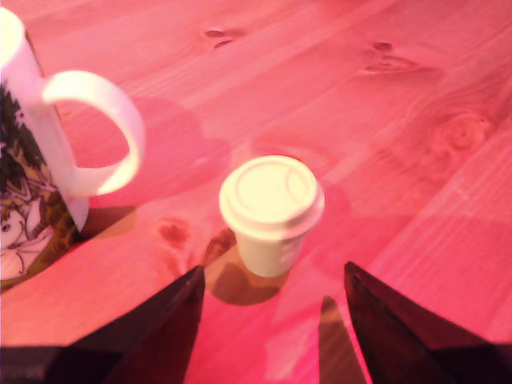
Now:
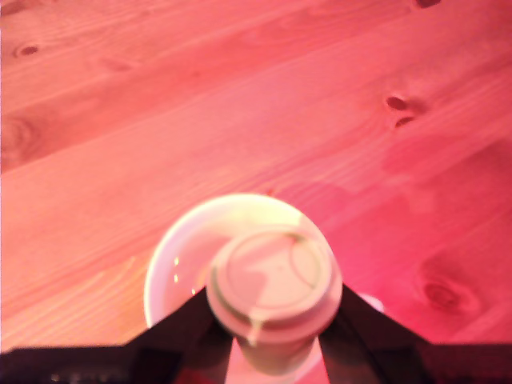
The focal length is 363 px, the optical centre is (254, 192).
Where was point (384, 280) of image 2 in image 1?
[207, 162]
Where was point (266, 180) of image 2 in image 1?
[67, 104]
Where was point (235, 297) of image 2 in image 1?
moved
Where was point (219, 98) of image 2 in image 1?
hidden
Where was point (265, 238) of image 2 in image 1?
moved
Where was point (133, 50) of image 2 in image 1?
out of view
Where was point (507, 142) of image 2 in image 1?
[330, 41]
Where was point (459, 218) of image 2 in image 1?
[289, 99]
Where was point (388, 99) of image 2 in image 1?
[205, 32]
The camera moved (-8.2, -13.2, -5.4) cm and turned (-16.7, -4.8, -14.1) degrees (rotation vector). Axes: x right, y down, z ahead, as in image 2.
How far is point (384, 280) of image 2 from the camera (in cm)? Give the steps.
In image 1: (207, 162)
Lens distortion: small
Corrected for the turn = (207, 162) rotated by (16.7, 4.8, 14.1) degrees = (258, 43)
Disparity in y = 43 - 280 = -237 px
Pixels from centre = 43 - 192 = -149 px
Depth = (focal length · move down - pixels from centre · move ahead) / disparity = (363 · (-13.2) - (-149) · (-5.4)) / (-237) = (-4791.6 - 804.6) / (-237) = -5596.2 / (-237) = 23.6 cm
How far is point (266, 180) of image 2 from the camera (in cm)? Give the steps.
In image 1: (67, 104)
Lens distortion: small
Corrected for the turn = (67, 104) rotated by (16.7, 4.8, 14.1) degrees = (124, -60)
Disparity in y = -60 - 180 = -240 px
Pixels from centre = -60 - 192 = -252 px
Depth = (focal length · move down - pixels from centre · move ahead) / disparity = (363 · (-13.2) - (-252) · (-5.4)) / (-240) = (-4791.6 - 1360.8) / (-240) = -6152.4 / (-240) = 25.6 cm
